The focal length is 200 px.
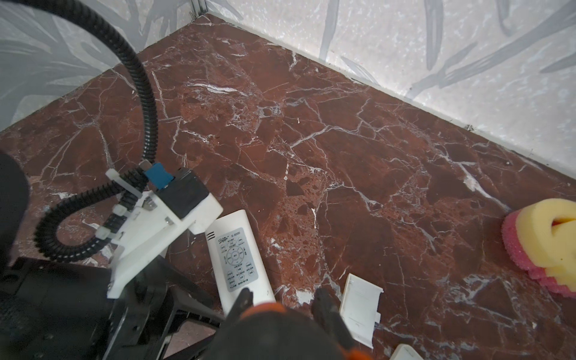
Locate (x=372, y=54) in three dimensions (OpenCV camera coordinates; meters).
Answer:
(0.183, -0.237, 0.403)

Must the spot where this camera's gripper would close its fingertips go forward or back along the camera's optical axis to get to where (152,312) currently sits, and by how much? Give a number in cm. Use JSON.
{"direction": "forward", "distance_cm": 4.3}

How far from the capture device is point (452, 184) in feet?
0.992

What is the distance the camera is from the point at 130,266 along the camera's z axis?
13.7 centimetres

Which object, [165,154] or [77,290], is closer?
[77,290]

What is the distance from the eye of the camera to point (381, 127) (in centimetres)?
35.4

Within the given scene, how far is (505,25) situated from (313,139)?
11.72 inches

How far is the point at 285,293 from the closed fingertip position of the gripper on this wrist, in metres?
0.158

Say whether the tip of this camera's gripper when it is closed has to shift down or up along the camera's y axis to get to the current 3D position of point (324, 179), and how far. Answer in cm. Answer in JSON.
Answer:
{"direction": "up", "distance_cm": 5.3}

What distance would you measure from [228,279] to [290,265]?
0.245 ft

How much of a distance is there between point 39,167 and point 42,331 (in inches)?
13.05

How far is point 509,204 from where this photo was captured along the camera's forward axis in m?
0.288

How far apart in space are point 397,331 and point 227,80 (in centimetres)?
45.8

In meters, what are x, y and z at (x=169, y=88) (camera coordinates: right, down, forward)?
(-0.217, -0.170, 0.397)

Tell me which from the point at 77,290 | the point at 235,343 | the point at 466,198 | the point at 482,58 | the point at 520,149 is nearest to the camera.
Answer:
the point at 235,343

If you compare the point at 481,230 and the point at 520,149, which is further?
the point at 520,149

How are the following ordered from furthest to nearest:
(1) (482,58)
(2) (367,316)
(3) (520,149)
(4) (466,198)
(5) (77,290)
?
1. (3) (520,149)
2. (1) (482,58)
3. (4) (466,198)
4. (2) (367,316)
5. (5) (77,290)

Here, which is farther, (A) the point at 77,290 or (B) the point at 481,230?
(B) the point at 481,230

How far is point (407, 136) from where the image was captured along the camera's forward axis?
1.132ft

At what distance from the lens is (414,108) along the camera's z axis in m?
0.375

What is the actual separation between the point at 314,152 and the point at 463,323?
262mm

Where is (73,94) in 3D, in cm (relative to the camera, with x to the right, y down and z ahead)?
(-39.6, -15.7, 38.8)

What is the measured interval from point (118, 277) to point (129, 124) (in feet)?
1.023

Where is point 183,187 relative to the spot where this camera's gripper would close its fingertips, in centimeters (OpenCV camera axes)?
(-7.4, -4.6, 6.3)

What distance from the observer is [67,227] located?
0.886 ft

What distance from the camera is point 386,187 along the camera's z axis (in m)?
0.300

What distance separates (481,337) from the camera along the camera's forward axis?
21.8 cm
